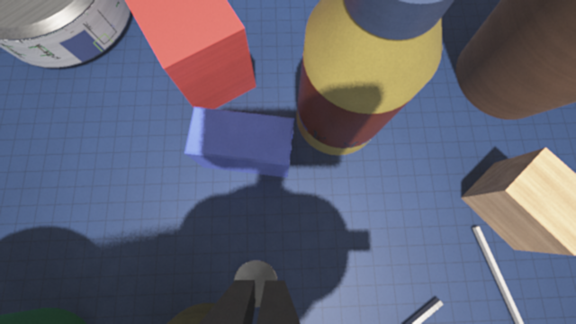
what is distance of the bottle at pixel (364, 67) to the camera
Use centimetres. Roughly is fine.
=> Measured from the camera, the bottle at pixel (364, 67) is 9 cm away.
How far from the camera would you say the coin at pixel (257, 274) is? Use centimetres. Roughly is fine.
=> Relative to the camera, the coin at pixel (257, 274) sits at a depth of 15 cm.
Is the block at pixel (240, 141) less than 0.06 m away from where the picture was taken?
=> no
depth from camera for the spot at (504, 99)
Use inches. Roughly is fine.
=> Relative to the camera, the spot at (504, 99) sits at a depth of 6 in.
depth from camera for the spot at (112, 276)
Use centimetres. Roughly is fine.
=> The distance from the camera to the spot at (112, 276) is 15 cm.
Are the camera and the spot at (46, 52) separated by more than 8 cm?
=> yes
